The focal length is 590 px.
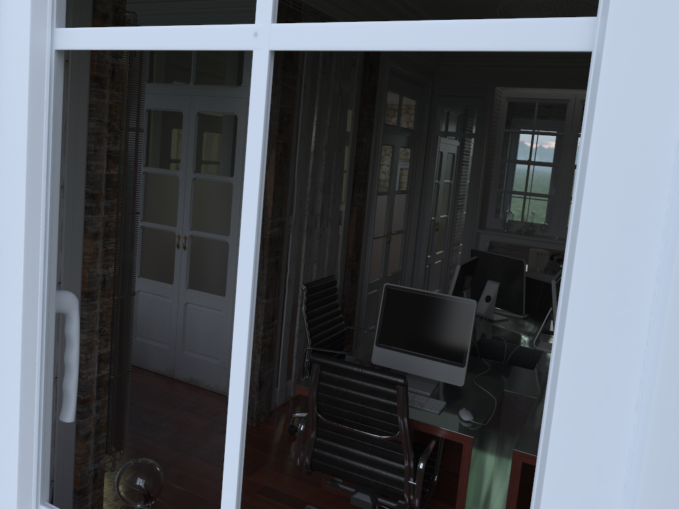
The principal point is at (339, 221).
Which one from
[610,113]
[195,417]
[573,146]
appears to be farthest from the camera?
[573,146]

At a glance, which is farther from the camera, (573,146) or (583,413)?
(573,146)

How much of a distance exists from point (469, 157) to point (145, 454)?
5.67m

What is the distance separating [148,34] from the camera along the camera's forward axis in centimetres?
57

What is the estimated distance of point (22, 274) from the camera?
642 millimetres

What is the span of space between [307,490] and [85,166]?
2075mm

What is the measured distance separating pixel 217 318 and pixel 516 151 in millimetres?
3619

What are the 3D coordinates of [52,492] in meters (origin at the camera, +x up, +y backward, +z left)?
(-1.22, -2.65, 1.30)

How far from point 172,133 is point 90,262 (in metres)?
2.00

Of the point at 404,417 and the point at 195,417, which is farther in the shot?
the point at 195,417

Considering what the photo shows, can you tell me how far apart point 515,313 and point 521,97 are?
2587mm

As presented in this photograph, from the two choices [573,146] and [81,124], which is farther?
[573,146]

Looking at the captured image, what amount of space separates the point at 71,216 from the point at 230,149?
1794mm

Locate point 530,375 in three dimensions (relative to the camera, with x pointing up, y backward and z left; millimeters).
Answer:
(-851, -3249, -1055)

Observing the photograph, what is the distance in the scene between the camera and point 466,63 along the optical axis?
234 inches

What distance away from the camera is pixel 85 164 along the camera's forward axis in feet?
8.45

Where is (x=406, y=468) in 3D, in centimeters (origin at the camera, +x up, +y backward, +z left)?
(-101, -239, -27)

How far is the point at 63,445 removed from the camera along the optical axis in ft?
8.72

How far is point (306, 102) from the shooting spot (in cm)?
402

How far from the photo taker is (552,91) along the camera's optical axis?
19.6 feet

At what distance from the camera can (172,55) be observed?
440cm

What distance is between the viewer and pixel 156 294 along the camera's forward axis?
4611 millimetres

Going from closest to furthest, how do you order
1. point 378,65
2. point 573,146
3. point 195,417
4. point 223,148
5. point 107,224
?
point 107,224
point 195,417
point 223,148
point 378,65
point 573,146
